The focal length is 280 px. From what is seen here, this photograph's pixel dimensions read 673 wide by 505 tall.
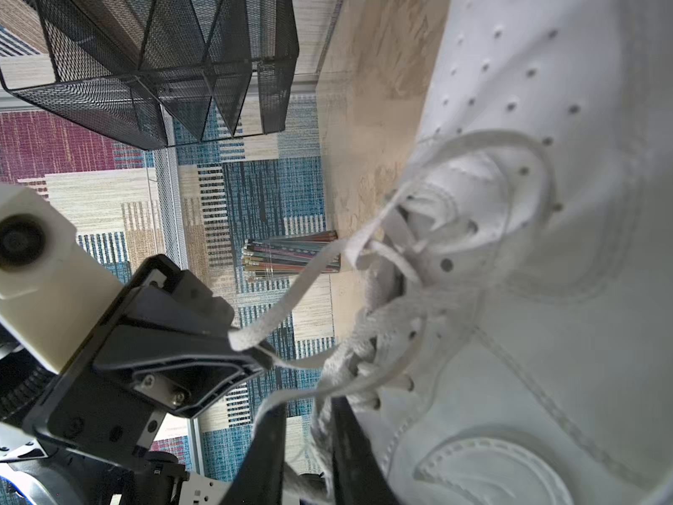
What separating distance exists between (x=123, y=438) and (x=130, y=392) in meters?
0.023

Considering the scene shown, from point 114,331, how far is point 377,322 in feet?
0.423

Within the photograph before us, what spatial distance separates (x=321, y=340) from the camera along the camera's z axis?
80.2 cm

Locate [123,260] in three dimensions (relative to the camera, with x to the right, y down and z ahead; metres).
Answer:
(-0.538, 0.020, 0.664)

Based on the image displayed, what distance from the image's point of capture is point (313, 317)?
0.788 m

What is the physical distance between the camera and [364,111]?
34.6 centimetres

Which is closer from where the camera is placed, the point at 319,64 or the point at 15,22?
the point at 15,22

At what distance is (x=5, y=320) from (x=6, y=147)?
837 mm

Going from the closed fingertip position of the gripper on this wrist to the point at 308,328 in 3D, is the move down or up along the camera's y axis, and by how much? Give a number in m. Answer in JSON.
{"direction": "down", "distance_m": 0.148}

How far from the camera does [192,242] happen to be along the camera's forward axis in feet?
2.291

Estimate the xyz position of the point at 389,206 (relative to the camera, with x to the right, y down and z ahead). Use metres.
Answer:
(0.018, -0.015, 0.103)

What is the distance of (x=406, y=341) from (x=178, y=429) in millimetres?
898

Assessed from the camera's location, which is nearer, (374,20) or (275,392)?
(275,392)

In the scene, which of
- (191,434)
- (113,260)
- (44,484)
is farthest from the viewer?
(191,434)

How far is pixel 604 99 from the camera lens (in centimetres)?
6.3

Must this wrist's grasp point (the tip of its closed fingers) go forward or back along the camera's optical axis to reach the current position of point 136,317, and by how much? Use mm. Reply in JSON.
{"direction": "forward", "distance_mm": 41}

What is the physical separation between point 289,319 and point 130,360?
2.188ft

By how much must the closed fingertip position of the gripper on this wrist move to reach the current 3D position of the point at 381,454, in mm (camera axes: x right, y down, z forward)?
(26, 15, 5)

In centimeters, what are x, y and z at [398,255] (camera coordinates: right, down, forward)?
(2.1, 0.1, 10.1)

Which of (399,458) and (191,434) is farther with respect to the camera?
(191,434)

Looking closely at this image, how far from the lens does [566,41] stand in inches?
2.65

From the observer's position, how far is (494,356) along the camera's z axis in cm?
8.9

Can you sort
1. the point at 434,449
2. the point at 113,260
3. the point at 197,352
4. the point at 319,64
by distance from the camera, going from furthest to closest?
1. the point at 113,260
2. the point at 319,64
3. the point at 197,352
4. the point at 434,449

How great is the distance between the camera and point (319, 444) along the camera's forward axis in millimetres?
111

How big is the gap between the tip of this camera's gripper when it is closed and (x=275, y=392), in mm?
13

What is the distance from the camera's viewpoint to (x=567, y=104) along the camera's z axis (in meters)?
0.067

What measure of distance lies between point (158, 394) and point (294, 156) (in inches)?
25.91
